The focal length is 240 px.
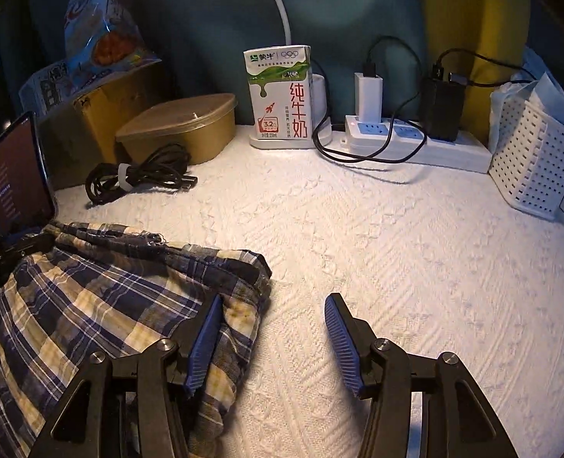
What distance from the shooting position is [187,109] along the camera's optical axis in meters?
0.259

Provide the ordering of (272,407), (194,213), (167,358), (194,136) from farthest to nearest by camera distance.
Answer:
(194,136)
(194,213)
(272,407)
(167,358)

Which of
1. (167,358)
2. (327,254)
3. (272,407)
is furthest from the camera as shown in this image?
(327,254)

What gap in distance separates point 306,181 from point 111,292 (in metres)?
0.182

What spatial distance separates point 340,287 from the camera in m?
0.139

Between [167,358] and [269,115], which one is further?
[269,115]

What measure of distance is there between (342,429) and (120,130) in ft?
1.294

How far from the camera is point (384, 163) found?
22.7 centimetres

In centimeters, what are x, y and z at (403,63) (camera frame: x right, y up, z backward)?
(13.5, 18.4, -18.8)

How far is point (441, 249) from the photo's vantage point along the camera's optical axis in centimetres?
14.7

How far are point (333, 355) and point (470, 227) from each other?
16.0 cm

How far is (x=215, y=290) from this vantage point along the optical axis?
0.372ft

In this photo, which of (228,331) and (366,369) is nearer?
(366,369)

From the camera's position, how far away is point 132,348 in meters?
0.087

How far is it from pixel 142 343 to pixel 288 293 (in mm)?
89

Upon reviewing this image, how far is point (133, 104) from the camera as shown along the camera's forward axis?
0.278m

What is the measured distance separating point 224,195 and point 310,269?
0.111 metres

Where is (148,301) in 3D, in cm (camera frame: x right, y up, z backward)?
(-7.3, -3.9, -11.0)

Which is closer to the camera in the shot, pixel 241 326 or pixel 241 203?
pixel 241 326

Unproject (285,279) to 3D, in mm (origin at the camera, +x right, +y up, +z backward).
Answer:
(3, -32, -148)

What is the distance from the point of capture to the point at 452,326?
10.9cm

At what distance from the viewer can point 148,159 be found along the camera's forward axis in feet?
0.757

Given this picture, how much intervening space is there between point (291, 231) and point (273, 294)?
53mm
